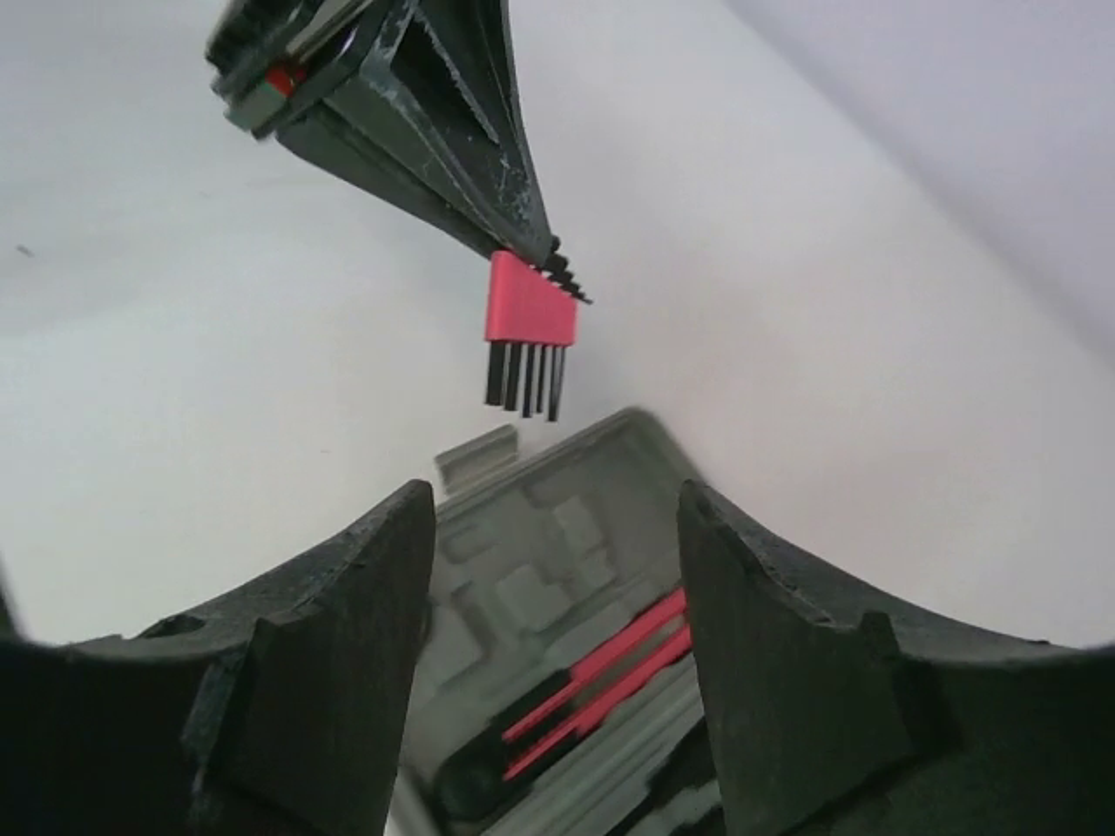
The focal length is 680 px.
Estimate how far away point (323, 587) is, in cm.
8.7
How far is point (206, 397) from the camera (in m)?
0.320
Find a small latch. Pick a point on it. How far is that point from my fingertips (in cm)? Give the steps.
Where the fingertips would meet: at (554, 494), depth ≈ 14.9 cm
Small latch: at (481, 457), depth ≈ 30.6 cm
Forward = object depth − fingertip depth = 30.6 − 14.9 = 15.7 cm
Right of the fingertips ≈ -3.5 cm
Down from the fingertips ≈ 0.1 cm
Straight-line distance = √(forward² + right² + down²) = √(15.7² + (-3.5)² + 0.1²) = 16.1 cm
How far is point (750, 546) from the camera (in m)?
0.104
